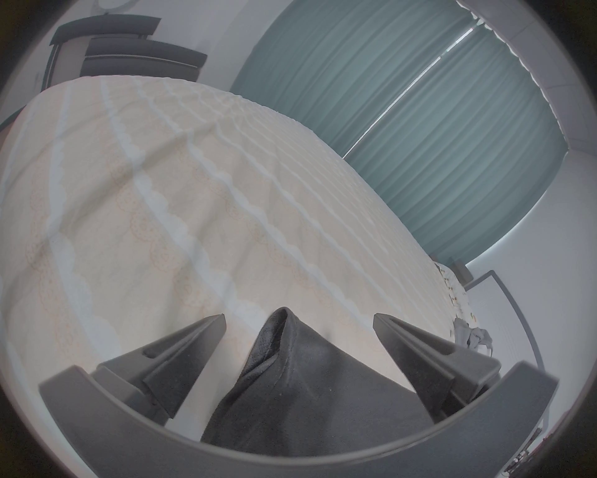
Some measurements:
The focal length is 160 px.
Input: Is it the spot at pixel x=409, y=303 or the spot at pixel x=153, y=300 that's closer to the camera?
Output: spot at pixel x=153, y=300
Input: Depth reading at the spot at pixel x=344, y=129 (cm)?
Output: 126.5
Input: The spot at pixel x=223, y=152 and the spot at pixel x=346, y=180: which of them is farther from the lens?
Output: spot at pixel x=346, y=180
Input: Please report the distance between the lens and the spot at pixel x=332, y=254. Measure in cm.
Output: 20.1
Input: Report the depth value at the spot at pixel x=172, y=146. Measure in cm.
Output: 13.3
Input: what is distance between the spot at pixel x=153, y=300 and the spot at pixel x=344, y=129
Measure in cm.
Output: 165.8
